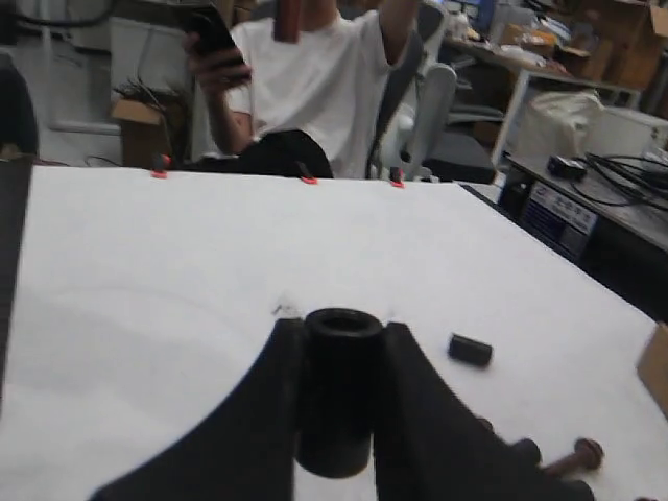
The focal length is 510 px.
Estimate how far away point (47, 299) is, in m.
0.387
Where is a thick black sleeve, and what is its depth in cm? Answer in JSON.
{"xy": [336, 412], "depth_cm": 10.5}
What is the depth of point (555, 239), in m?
0.720
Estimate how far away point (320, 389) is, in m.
0.103
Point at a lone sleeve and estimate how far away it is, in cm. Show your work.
Pixel: (470, 350)
Edge pixels: (448, 344), (492, 359)
Size in the image = √((492 - 448)² + (359 - 344)²) = 46 px
Real size ≈ 3.7 cm
Distance = focal length · real size / size in the image = 510 · 3.7 / 46 = 41.0 cm
